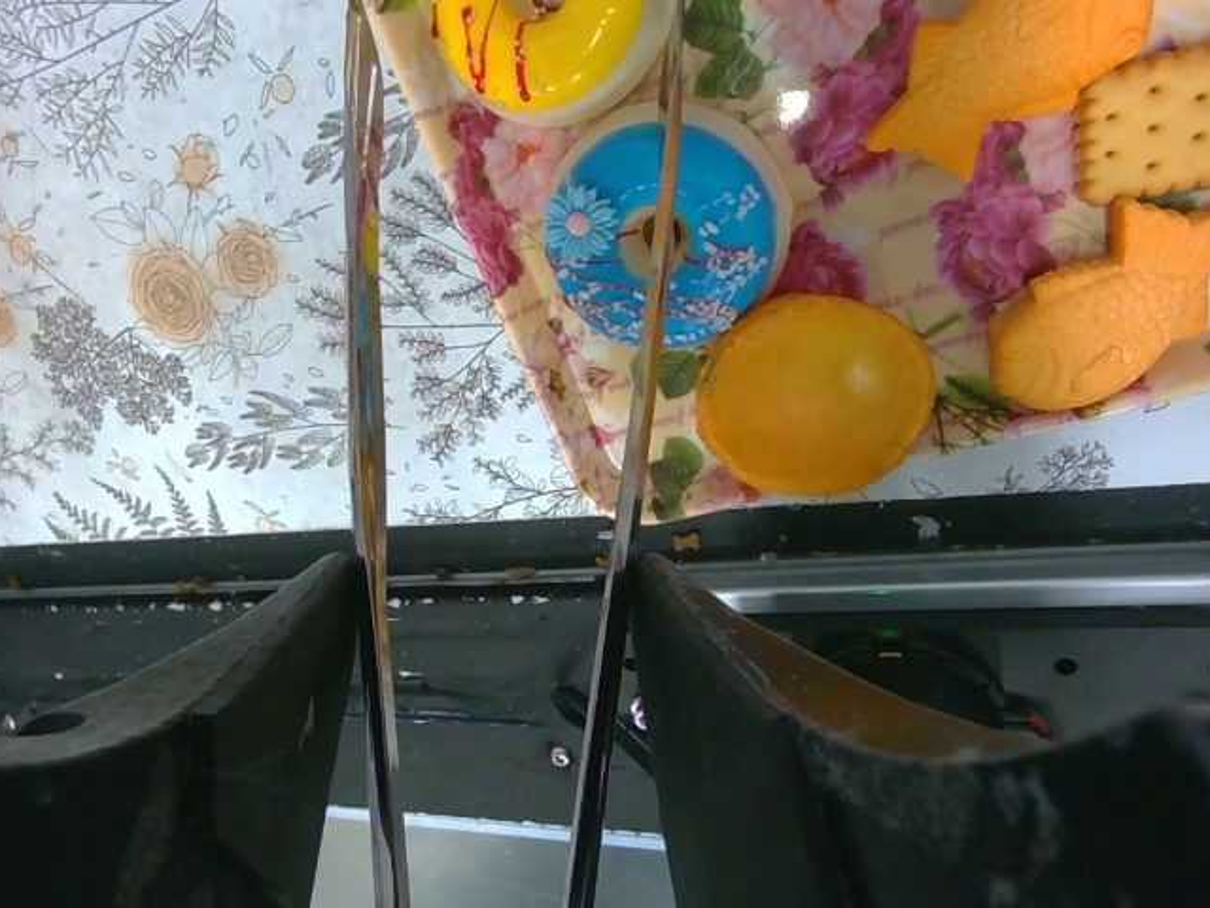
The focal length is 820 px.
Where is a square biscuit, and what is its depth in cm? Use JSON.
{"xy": [1182, 118], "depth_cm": 19.1}
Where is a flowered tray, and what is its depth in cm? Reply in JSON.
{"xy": [921, 244], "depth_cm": 22.7}
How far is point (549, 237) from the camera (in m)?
0.224
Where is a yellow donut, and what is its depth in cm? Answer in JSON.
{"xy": [553, 65], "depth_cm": 21.4}
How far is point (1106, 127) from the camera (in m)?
0.196
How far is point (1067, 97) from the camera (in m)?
0.194
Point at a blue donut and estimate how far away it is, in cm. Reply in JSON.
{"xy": [732, 209], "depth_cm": 21.1}
